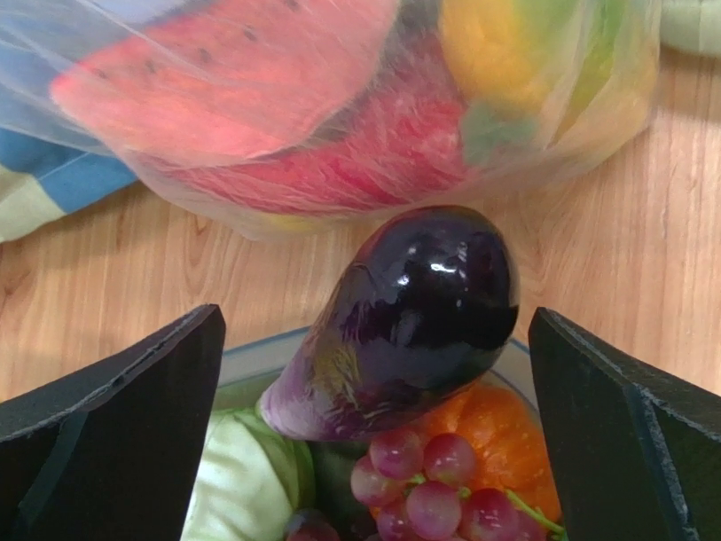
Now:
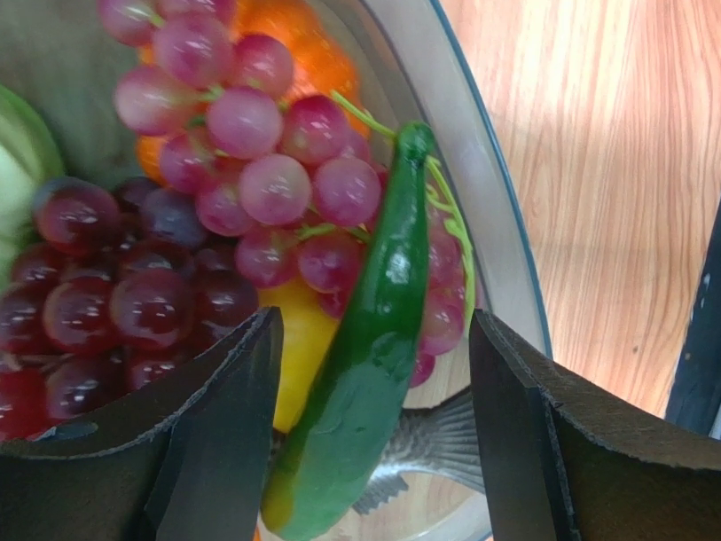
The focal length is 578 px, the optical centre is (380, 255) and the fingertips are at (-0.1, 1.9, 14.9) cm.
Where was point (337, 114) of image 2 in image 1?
[507, 509]
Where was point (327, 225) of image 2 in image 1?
out of view
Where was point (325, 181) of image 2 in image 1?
out of view
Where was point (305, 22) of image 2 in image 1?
[510, 418]
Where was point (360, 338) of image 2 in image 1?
out of view
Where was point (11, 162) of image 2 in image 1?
[281, 492]
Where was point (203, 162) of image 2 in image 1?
[408, 526]
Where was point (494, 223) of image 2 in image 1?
out of view
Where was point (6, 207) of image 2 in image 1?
[270, 526]
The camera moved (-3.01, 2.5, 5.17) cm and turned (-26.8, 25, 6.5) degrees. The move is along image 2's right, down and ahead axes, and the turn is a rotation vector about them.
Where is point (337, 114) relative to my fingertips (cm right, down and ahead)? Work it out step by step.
Match in image 1: (507, 509)
Lens distortion: small
With the camera's turn undone = (507, 509) rotated by (26.8, -25, -6.5) degrees = (258, 220)
Disparity in y = 220 - 114 = 106 px
Pixels from centre = 220 - 255 = -35 px
Depth = (focal length · move down - pixels from centre · move ahead) / disparity = (578 · 2.5 - (-35) · 5.17) / 106 = (1445 - (-180.95)) / 106 = 1625.95 / 106 = 15.3 cm
Right of the camera = (x - centre x) · depth / focal length = (337 - 380) · 15.3 / 578 = -1.1 cm
Down from the camera = (y - centre y) · depth / focal length = (114 - 255) · 15.3 / 578 = -3.7 cm
Offset = (right, down, depth) - fingertips = (-1.1, -3.7, 15.3) - (-0.1, 1.9, 14.9) = (-1.0, -5.6, 0.4) cm
Would the fingertips close on that exact spot? no
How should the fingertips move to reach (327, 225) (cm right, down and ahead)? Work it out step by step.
Match in image 1: out of view, so can't triangulate
Depth ≈ 16.3 cm
Right of the camera = (x - centre x) · depth / focal length = (327 - 380) · 16.3 / 578 = -1.5 cm
Down from the camera = (y - centre y) · depth / focal length = (225 - 255) · 16.3 / 578 = -0.8 cm
Offset = (right, down, depth) - fingertips = (-1.5, -0.8, 16.3) - (-0.1, 1.9, 14.9) = (-1.4, -2.7, 1.4) cm
Would the fingertips close on that exact spot? no
